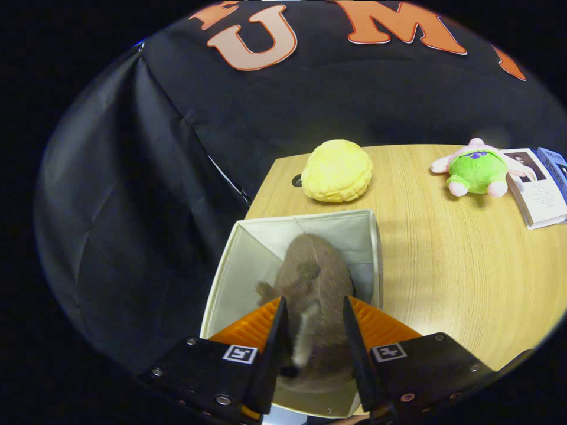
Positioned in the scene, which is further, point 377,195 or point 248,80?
point 248,80

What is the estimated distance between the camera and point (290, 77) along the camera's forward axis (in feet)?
1.528

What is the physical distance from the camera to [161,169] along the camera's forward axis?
0.635 m

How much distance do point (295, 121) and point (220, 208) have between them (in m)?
0.528

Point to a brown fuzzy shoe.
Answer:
(315,283)

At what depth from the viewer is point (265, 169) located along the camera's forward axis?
85.6 cm

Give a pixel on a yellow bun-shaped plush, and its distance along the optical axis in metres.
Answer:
(338, 171), 0.367 metres

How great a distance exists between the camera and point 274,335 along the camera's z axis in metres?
0.083

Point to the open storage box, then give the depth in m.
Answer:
(238,260), 0.250 m

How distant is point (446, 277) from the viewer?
22.5 cm

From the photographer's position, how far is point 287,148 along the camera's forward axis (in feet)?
2.382

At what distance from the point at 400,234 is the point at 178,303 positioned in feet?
2.589

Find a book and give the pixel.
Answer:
(546, 189)

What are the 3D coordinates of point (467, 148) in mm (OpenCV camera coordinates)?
(364, -162, 238)

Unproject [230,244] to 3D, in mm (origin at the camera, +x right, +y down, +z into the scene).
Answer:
(-73, 48, 250)

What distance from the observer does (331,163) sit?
37.4cm

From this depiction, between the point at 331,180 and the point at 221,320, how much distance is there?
0.333m

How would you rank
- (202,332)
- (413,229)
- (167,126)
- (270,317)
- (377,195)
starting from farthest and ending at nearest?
(167,126) > (377,195) > (413,229) > (202,332) > (270,317)

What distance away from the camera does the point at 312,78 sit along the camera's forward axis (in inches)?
17.71

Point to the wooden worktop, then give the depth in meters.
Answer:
(463,271), 0.210 meters

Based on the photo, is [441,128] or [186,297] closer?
[441,128]

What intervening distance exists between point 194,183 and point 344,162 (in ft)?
2.031
